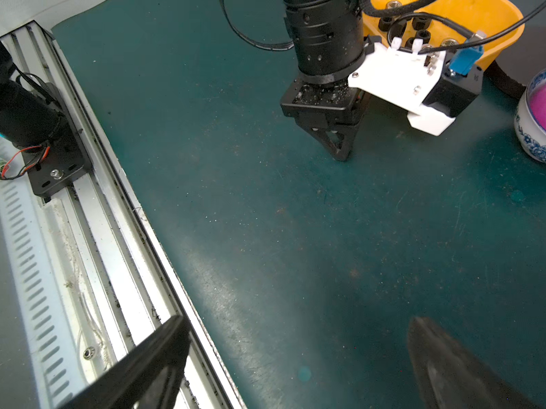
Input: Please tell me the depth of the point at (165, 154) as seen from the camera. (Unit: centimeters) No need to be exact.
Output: 33
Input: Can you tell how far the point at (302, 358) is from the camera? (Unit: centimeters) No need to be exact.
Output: 21
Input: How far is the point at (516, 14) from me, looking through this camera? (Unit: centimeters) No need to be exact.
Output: 25
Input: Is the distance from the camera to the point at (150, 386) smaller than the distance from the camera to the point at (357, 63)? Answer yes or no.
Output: yes
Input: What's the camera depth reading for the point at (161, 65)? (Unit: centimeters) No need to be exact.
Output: 40
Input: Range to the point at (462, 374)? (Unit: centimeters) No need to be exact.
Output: 6
